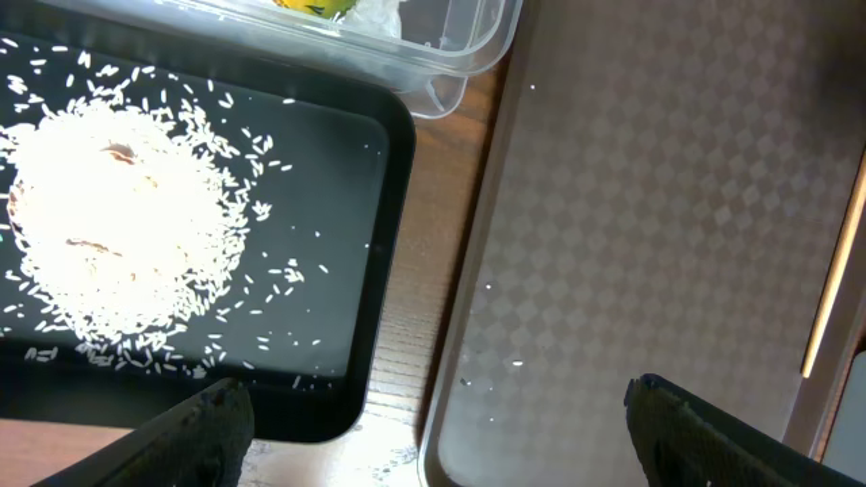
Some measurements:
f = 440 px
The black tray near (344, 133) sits 18.9cm from the gripper's fingertips.
